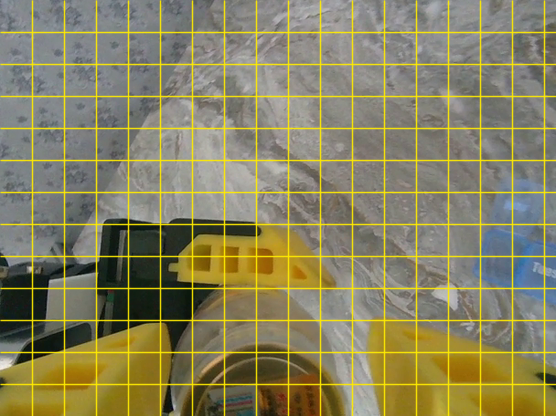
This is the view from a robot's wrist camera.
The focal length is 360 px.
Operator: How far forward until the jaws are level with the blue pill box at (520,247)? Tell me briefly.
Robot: 14.8 centimetres.
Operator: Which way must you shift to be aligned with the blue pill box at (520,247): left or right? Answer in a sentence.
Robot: I'm going with right.
